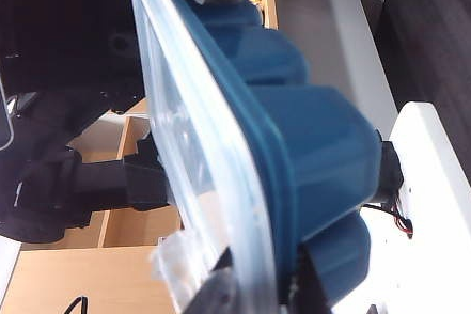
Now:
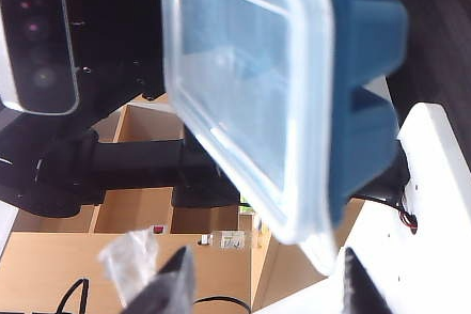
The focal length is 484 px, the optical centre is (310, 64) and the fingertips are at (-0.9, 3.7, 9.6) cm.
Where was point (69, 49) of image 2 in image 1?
[0, 86]
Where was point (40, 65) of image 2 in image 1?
out of view
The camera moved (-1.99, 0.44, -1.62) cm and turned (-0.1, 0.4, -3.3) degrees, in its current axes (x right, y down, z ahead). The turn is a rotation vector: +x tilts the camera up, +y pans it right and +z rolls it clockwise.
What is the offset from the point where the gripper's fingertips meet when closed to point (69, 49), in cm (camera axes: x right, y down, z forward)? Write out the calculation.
Same point in image 1: (0, 86)
Lens distortion: small
With the camera's turn undone = (0, 86) rotated by (0.1, -0.4, 3.3) degrees = (-6, 67)
Disparity in x = -6 - 69 = -75 px
Pixels from centre = -6 - 310 = -316 px
Depth = (focal length * move right - pixels from centre * move ahead) / disparity = (484 * (-1.99) - (-316) * (-1.62)) / (-75) = (-963.16 - 511.92) / (-75) = -1475.08 / (-75) = 19.7 cm
Right of the camera = (x - centre x) * depth / focal length = (69 - 310) * 19.7 / 484 = -9.8 cm
Down from the camera = (y - centre y) * depth / focal length = (49 - 64) * 19.7 / 484 = -0.6 cm
Offset = (right, down, depth) - fingertips = (-9.8, -0.6, 19.7) - (-0.9, 3.7, 9.6) = (-8.9, -4.3, 10.1) cm
Between the fingers? no
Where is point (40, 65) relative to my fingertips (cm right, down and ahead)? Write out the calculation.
Same point in image 1: out of view, so can't triangulate
Depth by eye ~ 18.9 cm
Right of the camera = (x - centre x) * depth / focal length = (40 - 310) * 18.9 / 484 = -10.5 cm
Down from the camera = (y - centre y) * depth / focal length = (65 - 64) * 18.9 / 484 = 0.0 cm
Offset = (right, down, depth) - fingertips = (-10.5, 0.0, 18.9) - (-0.9, 3.7, 9.6) = (-9.6, -3.7, 9.3) cm
Between the fingers? no
